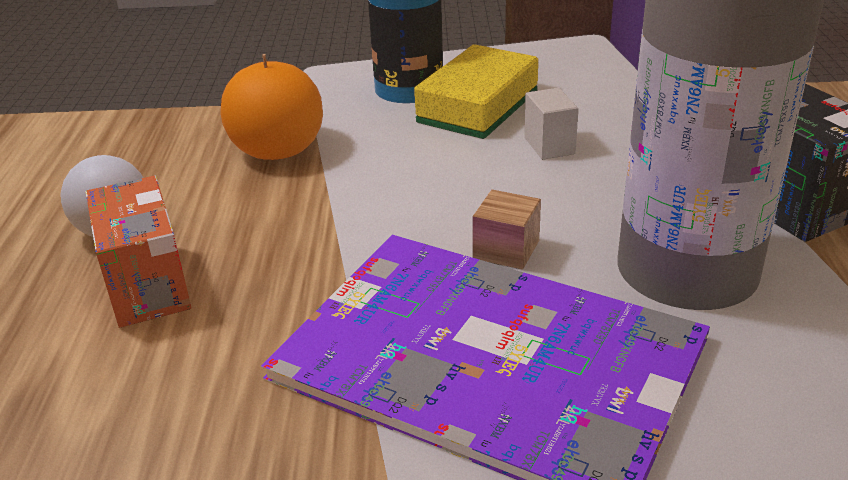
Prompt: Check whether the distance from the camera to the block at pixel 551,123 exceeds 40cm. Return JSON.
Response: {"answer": true}

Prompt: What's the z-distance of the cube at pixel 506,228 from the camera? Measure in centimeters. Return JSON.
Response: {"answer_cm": 55.2}

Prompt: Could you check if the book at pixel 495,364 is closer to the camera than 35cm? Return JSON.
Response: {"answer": false}

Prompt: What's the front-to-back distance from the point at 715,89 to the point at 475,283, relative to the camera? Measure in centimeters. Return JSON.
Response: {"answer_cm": 9.2}

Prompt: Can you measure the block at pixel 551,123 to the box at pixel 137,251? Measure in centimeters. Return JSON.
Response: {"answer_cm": 31.6}

